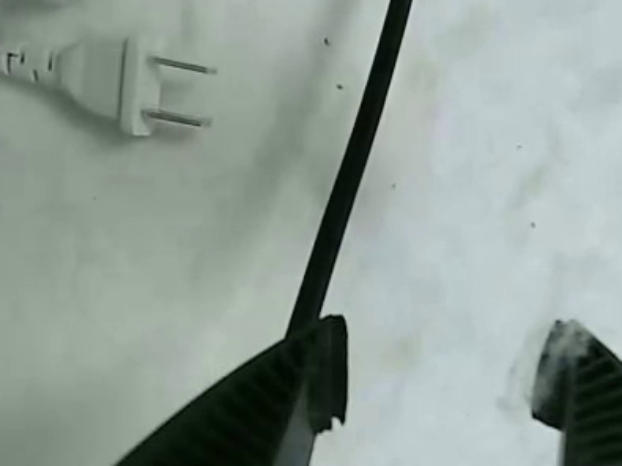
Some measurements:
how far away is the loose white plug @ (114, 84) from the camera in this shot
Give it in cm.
18.6 cm
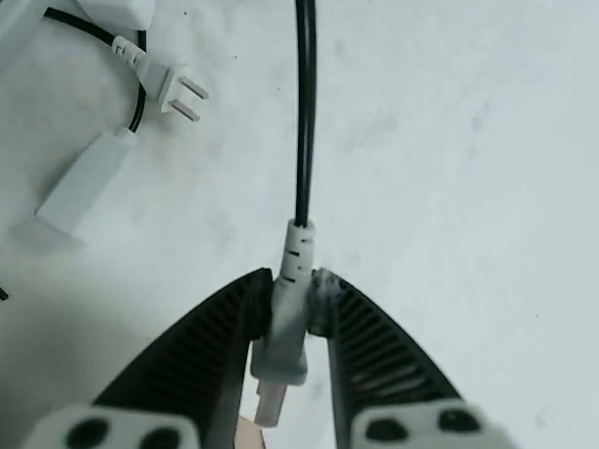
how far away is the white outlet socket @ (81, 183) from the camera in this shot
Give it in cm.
19.2 cm
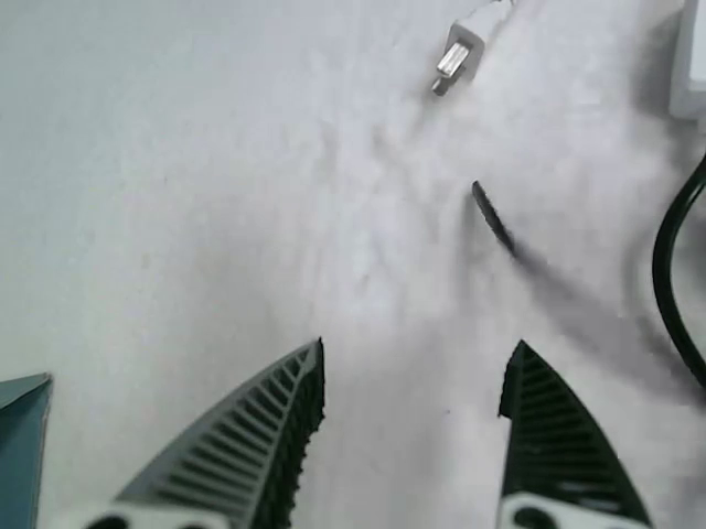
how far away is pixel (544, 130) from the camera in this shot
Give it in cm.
15.4 cm
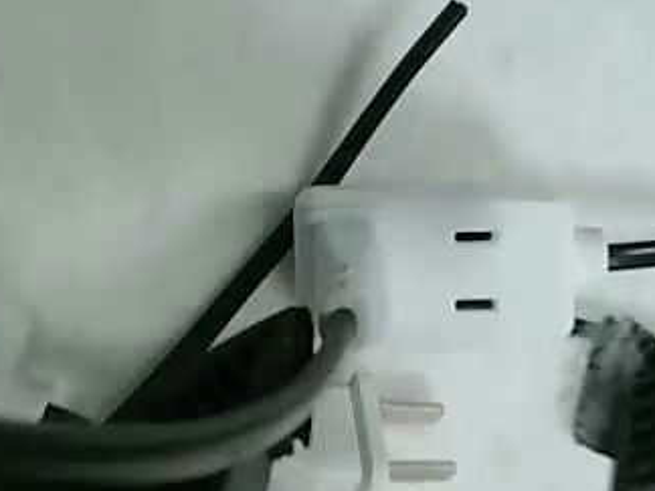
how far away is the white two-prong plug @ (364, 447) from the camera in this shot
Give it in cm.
18.0 cm
